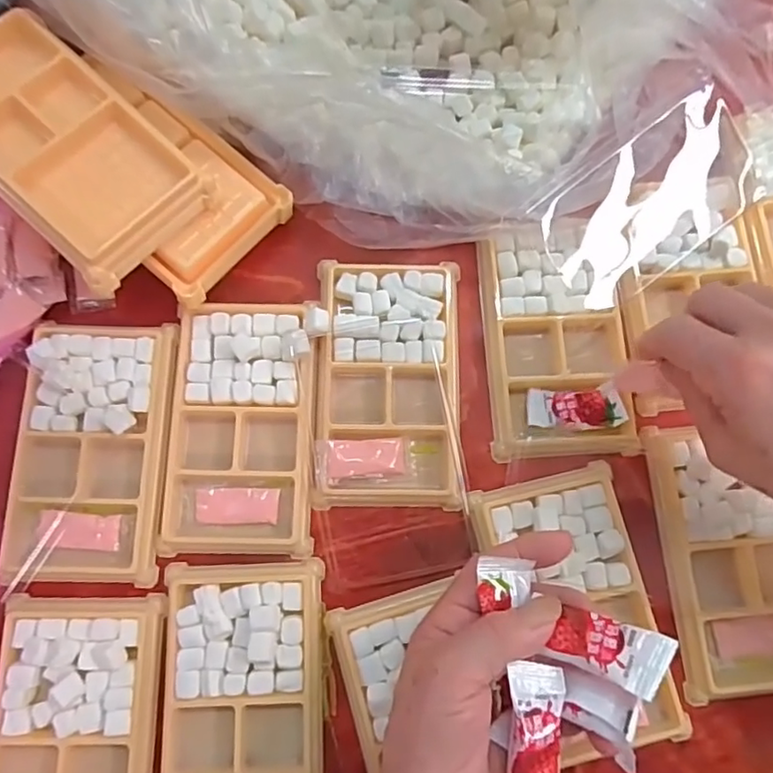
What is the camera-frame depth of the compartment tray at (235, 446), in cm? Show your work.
Opposite edges: (237, 303), (234, 554)
Physical size across the line of sight ≈ 13.4 cm
Apparent size = √((237 - 234)² + (554 - 303)²) = 251 px
Focal length ≈ 590 px
Distance from the camera = focal length · physical size / apparent size = 590 · 13.4 / 251 = 31.5 cm
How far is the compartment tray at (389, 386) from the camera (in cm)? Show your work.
Opposite edges: (387, 264), (384, 506)
Physical size across the line of sight ≈ 13.3 cm
Apparent size = √((387 - 384)² + (506 - 264)²) = 242 px
Distance from the camera = focal length · physical size / apparent size = 590 · 13.3 / 242 = 32.4 cm
